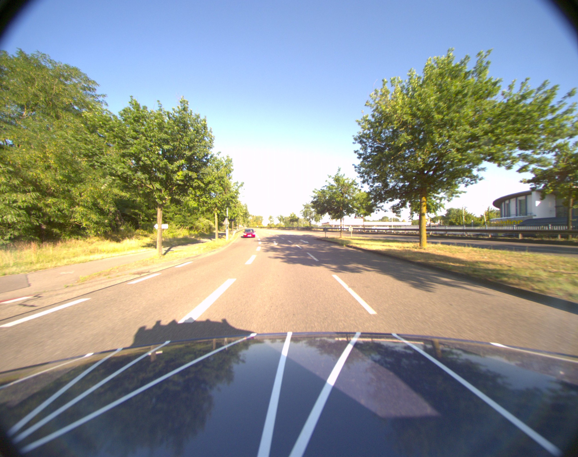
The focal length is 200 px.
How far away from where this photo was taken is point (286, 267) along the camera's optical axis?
8802 mm

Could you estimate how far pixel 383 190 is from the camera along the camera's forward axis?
1327 cm

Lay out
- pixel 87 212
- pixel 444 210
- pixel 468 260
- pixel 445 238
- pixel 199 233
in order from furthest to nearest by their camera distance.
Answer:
pixel 199 233, pixel 444 210, pixel 445 238, pixel 87 212, pixel 468 260

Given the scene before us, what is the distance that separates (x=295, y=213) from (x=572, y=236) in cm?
6202

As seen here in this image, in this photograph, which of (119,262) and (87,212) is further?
(87,212)

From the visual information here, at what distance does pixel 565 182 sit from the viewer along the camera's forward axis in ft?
40.4

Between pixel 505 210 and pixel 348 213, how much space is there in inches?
995

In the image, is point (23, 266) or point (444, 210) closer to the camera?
point (23, 266)

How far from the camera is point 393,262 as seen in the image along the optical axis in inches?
348

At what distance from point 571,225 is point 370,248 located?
15857 mm

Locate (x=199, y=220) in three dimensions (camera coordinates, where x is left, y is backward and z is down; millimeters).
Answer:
(18064, -40383, -2038)

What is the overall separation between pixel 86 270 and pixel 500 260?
17.5 meters

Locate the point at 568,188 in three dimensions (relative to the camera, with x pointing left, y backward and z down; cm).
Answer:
(-1744, -1271, -265)

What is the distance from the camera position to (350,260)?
9831 mm

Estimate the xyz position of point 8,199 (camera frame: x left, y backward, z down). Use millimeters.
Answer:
(15235, -10989, -1689)

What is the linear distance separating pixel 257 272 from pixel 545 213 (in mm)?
35023

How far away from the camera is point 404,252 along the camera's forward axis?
10.7 m

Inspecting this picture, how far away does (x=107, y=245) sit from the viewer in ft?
52.1

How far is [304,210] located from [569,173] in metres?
48.0

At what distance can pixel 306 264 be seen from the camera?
927cm

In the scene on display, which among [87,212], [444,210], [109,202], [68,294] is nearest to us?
[68,294]

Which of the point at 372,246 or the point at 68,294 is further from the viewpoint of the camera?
the point at 372,246

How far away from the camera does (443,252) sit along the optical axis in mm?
10214
